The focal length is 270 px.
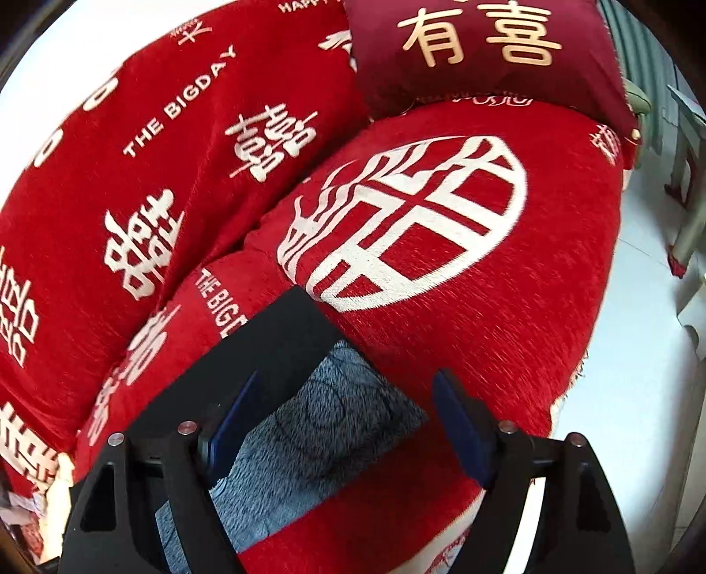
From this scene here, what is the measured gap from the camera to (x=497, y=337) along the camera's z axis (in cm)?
15.8

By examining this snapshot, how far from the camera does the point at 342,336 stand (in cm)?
17.3

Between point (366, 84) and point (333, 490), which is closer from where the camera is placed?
point (333, 490)

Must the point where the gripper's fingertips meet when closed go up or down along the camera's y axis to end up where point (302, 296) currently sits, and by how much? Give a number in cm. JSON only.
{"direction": "up", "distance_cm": 4.0}

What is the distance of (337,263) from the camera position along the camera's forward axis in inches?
10.27

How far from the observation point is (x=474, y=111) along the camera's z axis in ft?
1.09

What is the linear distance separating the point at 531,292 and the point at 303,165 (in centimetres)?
43.4

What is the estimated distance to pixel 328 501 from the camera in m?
0.13

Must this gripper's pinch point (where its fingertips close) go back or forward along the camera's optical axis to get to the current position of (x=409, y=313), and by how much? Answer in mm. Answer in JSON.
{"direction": "forward", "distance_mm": 67}

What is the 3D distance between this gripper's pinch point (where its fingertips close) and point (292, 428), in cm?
5.7

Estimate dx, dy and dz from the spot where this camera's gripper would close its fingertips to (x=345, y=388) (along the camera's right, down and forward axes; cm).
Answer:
(-0.2, 1.4, 2.4)

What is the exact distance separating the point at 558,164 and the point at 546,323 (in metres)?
0.20

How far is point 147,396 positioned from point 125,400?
0.09m

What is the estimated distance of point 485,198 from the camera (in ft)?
0.69

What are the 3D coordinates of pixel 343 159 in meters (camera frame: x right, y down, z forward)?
(-0.005, -0.248, 0.432)

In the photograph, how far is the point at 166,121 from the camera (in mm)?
350

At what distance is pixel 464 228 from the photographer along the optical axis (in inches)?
8.07

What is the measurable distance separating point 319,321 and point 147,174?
46.3 cm

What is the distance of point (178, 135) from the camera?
36.7 centimetres

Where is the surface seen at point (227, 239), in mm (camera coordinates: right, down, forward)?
(-212, -111, 446)

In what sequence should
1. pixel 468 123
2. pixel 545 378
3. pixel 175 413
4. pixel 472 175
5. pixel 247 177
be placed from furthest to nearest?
pixel 247 177
pixel 468 123
pixel 472 175
pixel 175 413
pixel 545 378

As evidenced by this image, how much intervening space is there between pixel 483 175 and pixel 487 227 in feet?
0.25

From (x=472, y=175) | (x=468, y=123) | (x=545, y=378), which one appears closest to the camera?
(x=545, y=378)

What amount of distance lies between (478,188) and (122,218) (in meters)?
0.55

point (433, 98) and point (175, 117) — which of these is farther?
point (433, 98)

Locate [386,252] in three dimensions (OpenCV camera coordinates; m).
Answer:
(0.035, -0.043, 0.233)
